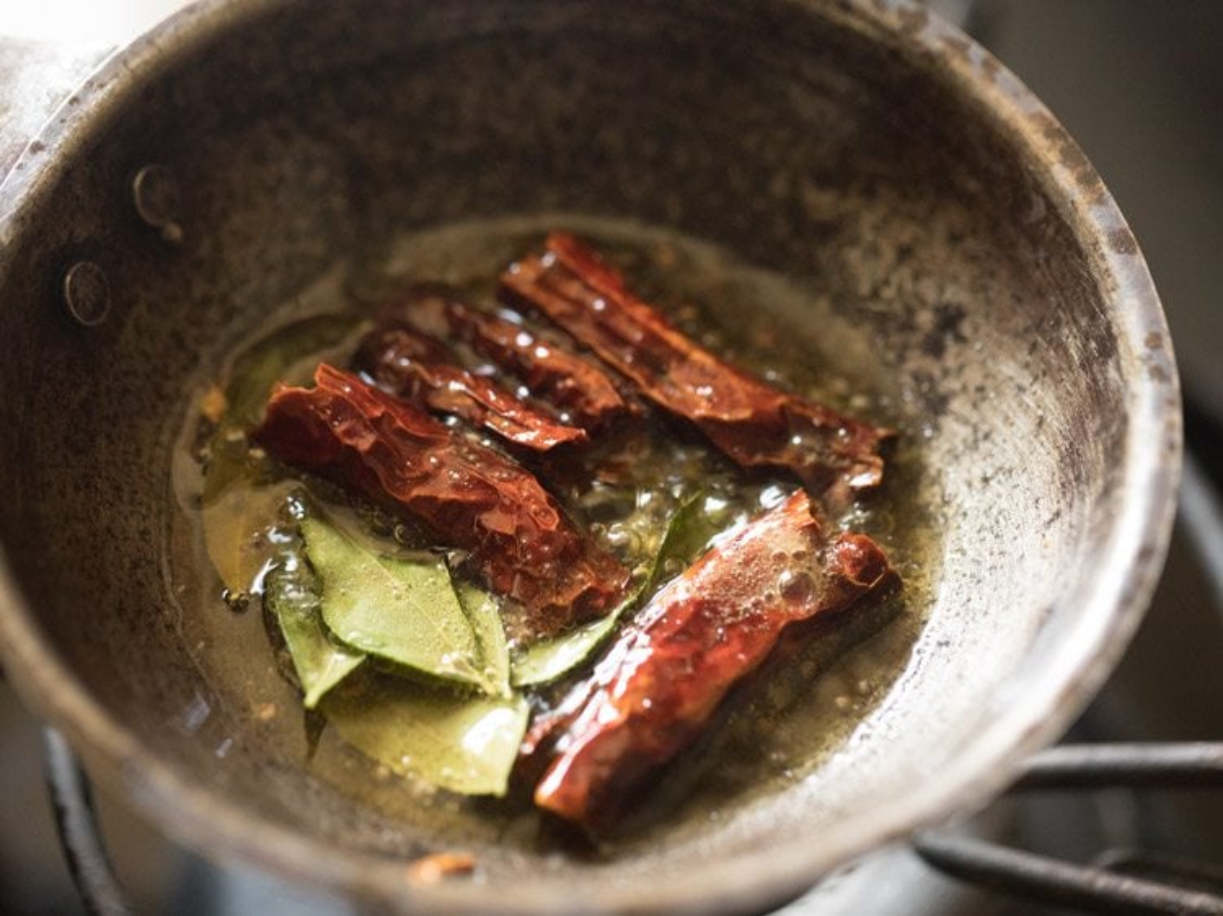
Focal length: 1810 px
Going by depth from the camera, is the green leaf in oil seen at 659,569 the nearer one relative to the spot at pixel 667,193?
Yes.
depth from camera for the dried red chili seen at 693,374
Measure in centimetres.
About 22.1 centimeters.
How far from the camera would you say the spot at pixel 379,437 is in centimetres?
About 20.7 centimeters.
